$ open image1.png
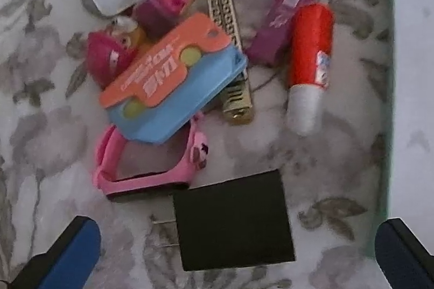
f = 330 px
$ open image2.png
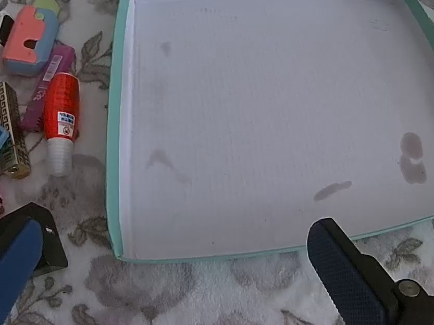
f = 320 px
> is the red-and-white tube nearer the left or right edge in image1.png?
right
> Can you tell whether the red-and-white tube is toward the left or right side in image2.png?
left
